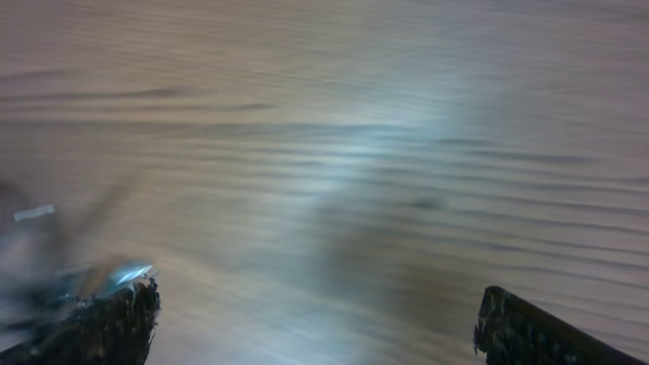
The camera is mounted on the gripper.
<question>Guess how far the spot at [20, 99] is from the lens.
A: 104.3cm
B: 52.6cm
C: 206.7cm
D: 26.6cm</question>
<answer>D</answer>
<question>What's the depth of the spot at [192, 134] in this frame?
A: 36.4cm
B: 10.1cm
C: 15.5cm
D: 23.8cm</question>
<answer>D</answer>
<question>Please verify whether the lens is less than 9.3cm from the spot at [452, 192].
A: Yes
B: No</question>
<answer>B</answer>
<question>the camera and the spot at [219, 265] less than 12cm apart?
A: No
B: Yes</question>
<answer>A</answer>
